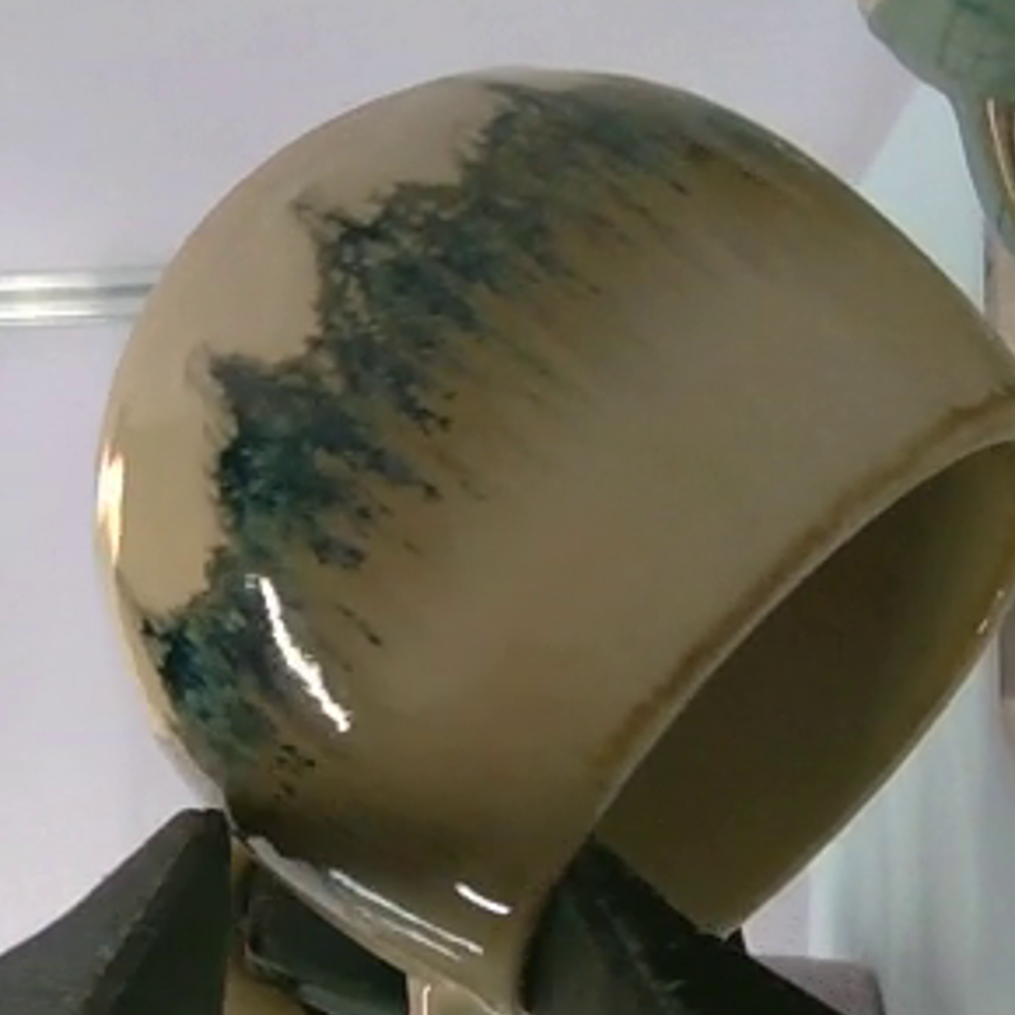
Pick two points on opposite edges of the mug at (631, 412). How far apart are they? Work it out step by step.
Actual size ≈ 8.5 cm
Endpoints: (230, 814), (851, 193)
Apparent size = √((851 − 230)² + (814 − 193)²) = 878 px
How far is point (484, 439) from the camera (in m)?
0.116
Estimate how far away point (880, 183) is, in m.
0.645
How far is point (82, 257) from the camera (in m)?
0.883
